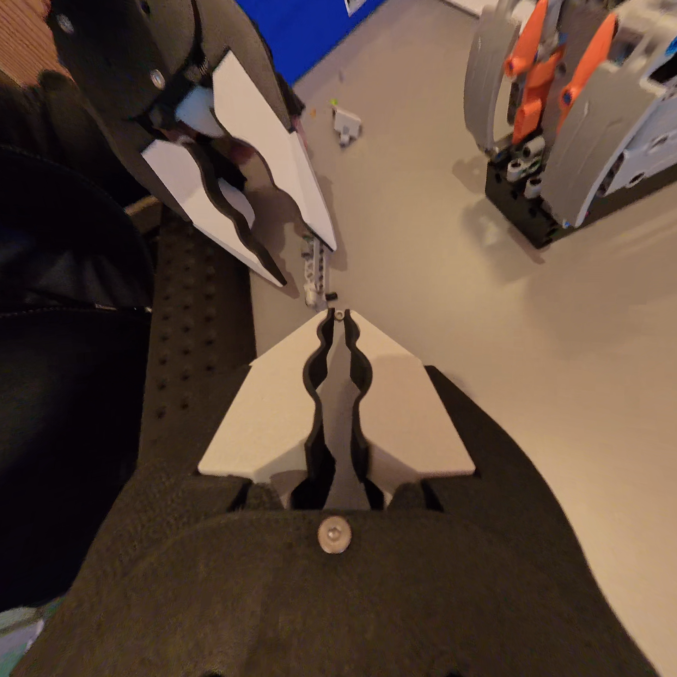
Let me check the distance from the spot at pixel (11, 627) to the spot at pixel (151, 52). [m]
Around 1.890 m
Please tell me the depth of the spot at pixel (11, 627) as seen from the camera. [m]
Around 1.054 m
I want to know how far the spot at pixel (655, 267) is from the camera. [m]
Around 0.140 m
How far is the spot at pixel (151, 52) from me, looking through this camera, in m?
Around 0.131 m
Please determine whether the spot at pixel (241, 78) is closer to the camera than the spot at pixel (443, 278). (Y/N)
Y
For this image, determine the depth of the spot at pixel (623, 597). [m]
Around 0.108 m
